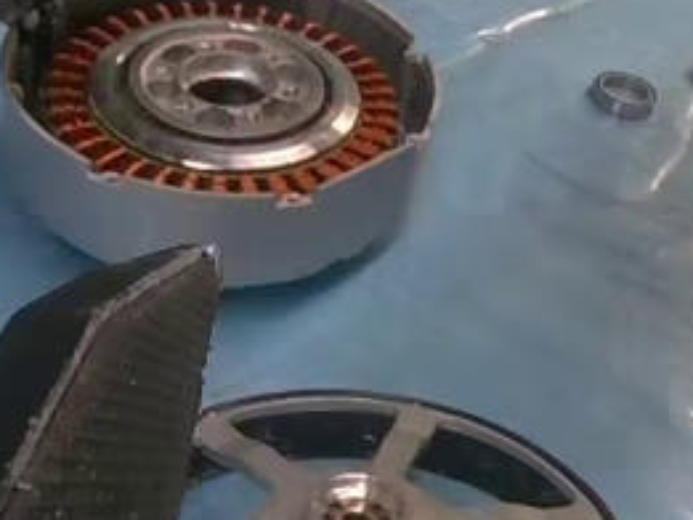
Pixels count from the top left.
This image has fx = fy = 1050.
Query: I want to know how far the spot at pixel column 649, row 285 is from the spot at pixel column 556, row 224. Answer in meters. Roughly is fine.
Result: 0.03
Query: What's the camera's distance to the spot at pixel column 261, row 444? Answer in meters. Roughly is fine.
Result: 0.17
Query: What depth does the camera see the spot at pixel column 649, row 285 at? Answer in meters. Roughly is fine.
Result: 0.24
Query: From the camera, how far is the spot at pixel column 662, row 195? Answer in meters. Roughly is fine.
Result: 0.27
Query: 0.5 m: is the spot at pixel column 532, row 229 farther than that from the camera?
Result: no
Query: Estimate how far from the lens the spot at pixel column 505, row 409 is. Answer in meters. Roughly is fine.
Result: 0.21
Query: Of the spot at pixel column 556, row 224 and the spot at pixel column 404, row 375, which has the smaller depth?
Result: spot at pixel column 404, row 375
